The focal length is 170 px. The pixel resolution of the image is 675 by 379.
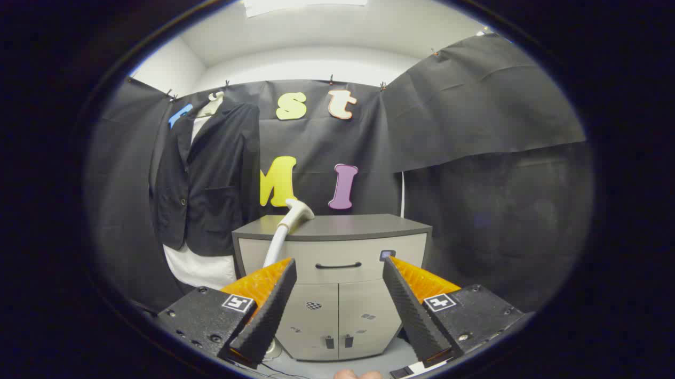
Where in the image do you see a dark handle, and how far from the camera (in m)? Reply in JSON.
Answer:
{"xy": [337, 265], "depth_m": 0.389}

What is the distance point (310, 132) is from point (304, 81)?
508 millimetres

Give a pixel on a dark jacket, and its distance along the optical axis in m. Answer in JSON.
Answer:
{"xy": [206, 179], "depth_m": 0.418}

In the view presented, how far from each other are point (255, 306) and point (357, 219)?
1.883 ft

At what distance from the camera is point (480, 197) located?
48.2cm

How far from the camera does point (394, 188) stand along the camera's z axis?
1022mm

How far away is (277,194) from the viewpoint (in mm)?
924

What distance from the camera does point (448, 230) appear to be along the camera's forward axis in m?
0.646

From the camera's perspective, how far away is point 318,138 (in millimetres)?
987

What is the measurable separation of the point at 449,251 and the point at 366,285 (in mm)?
491

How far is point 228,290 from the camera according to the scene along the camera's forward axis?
2.83 inches

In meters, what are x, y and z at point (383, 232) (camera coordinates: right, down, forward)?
(0.118, 0.125, 0.416)

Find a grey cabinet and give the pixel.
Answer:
(342, 225)

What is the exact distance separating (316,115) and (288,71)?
567 mm

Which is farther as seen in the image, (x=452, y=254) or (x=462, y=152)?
(x=452, y=254)

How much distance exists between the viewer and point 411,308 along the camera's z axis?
2.57 inches

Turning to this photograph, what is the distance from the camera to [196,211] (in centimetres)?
39.1

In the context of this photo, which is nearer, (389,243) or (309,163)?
(389,243)

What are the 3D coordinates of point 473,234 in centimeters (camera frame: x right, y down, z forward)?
(54.5, 20.6, 50.2)

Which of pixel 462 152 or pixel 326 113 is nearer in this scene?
pixel 462 152
